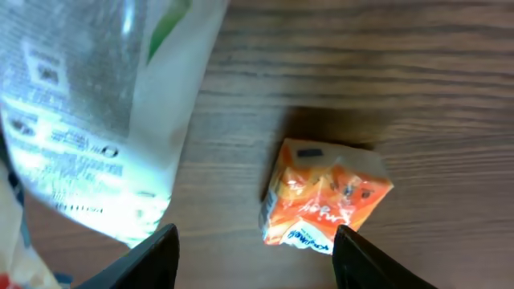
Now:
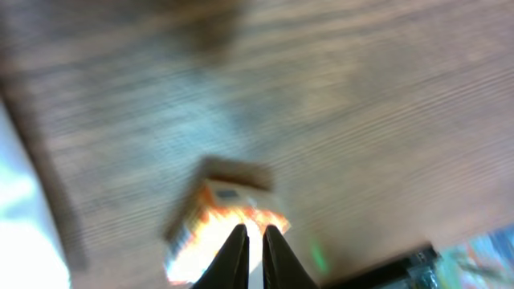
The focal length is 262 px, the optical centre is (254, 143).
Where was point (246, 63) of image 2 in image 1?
[429, 63]
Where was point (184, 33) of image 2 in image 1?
[396, 14]
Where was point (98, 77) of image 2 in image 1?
[292, 32]
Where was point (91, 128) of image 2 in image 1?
[252, 79]
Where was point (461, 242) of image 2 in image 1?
out of view
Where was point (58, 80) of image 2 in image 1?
[256, 24]
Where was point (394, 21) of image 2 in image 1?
out of view
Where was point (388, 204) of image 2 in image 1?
[452, 245]
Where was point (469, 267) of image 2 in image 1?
out of view
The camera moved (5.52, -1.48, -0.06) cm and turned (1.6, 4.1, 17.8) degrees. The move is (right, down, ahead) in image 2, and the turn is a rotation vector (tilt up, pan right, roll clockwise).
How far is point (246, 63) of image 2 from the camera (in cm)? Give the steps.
Match in image 1: (429, 63)
Lens distortion: small
With the camera's turn undone = (429, 63) rotated by (-1.6, -4.1, -17.8) degrees = (372, 30)
Shift in x = 372 − 246 = 126 px
Pixels from centre = 372 − 254 = 118 px
Depth = (focal length × move right − pixels from centre × move ahead) ÷ shift = (262 × 5.52 − 118 × (-0.06)) ÷ 126 = (1446.24 − (-7.08)) ÷ 126 = 1453.32 ÷ 126 = 11.5 cm
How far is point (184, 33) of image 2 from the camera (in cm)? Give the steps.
Match in image 1: (396, 14)
Lens distortion: small
With the camera's turn undone = (396, 14) rotated by (-1.6, -4.1, -17.8) degrees = (329, -6)
Shift in x = 329 − 184 = 145 px
Pixels from centre = 329 − 254 = 75 px
Depth = (focal length × move right − pixels from centre × move ahead) ÷ shift = (262 × 5.52 − 75 × (-0.06)) ÷ 145 = (1446.24 − (-4.5)) ÷ 145 = 1450.74 ÷ 145 = 10.0 cm
